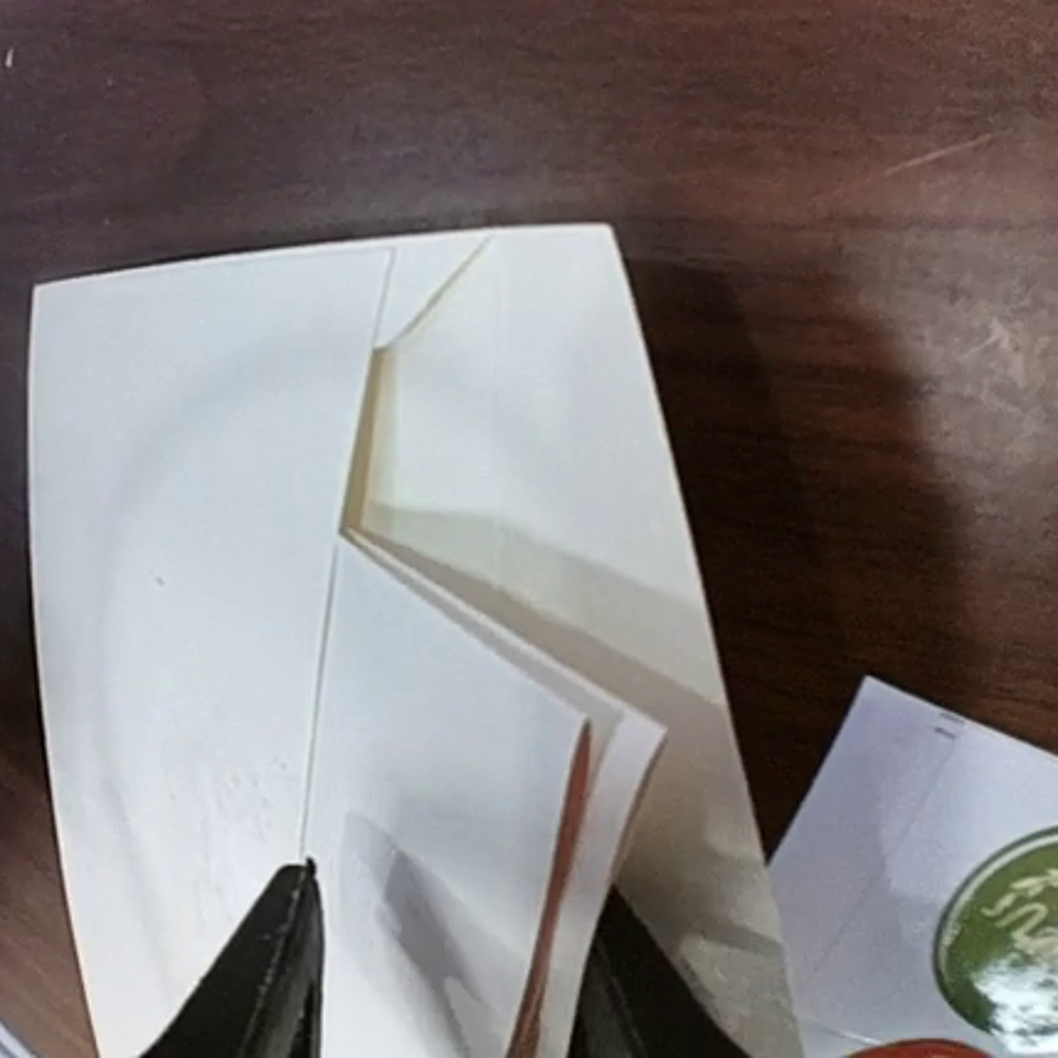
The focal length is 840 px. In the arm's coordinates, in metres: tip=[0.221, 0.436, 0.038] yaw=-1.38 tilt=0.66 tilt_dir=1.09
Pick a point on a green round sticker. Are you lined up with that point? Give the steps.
Green round sticker: pixel (1056, 933)
Where the gripper would land if lowered straight down: (483, 869)
Offset right in the picture ≈ 0.076 m
Offset up in the picture ≈ -0.006 m
Picture right, in the arm's axes = (cos(yaw), sin(yaw)) = (cos(-1.38), sin(-1.38)) = (0.190, -0.982)
Picture up, in the arm's axes = (-sin(yaw), cos(yaw)) = (0.982, 0.190)
Move = offset right × picture right + offset up × picture up = 0.076 × (0.190, -0.982) + (-0.006) × (0.982, 0.190) = (0.009, -0.076) m
Target = tip + move = (0.221, 0.436) + (0.009, -0.076) = (0.230, 0.360) m
Length of the move = √(0.009² + (-0.076)²) = 0.077 m
Lined up (within 0.02 m)? 0.077 ≥ 0.02, so no
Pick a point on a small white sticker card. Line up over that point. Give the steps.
Small white sticker card: pixel (985, 896)
Where the gripper would land if lowered straight down: (483, 869)
Offset right in the picture ≈ 0.065 m
Offset up in the picture ≈ 0.000 m
Picture right, in the arm's axes = (cos(yaw), sin(yaw)) = (cos(-1.38), sin(-1.38)) = (0.190, -0.982)
Picture up, in the arm's axes = (-sin(yaw), cos(yaw)) = (0.982, 0.190)
Move = offset right × picture right + offset up × picture up = 0.065 × (0.190, -0.982) + 0.000 × (0.982, 0.190) = (0.012, -0.064) m
Target = tip + move = (0.221, 0.436) + (0.012, -0.064) = (0.233, 0.372) m
Length of the move = √(0.012² + (-0.064)²) = 0.065 m
Lined up to begin with (within 0.02 m)? 0.065 ≥ 0.02, so no
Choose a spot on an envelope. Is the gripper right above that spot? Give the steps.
Envelope: pixel (371, 612)
Where the gripper would land if lowered straight down: (483, 869)
Offset right in the picture ≈ -0.019 m
Offset up in the picture ≈ 0.033 m
Picture right, in the arm's axes = (cos(yaw), sin(yaw)) = (cos(-1.38), sin(-1.38)) = (0.190, -0.982)
Picture up, in the arm's axes = (-sin(yaw), cos(yaw)) = (0.982, 0.190)
Move = offset right × picture right + offset up × picture up = -0.019 × (0.190, -0.982) + 0.033 × (0.982, 0.190) = (0.029, 0.025) m
Target = tip + move = (0.221, 0.436) + (0.029, 0.025) = (0.250, 0.461) m
Length of the move = √(0.029² + 0.025²) = 0.038 m
Lined up (within 0.02 m)? 0.038 ≥ 0.02, so no
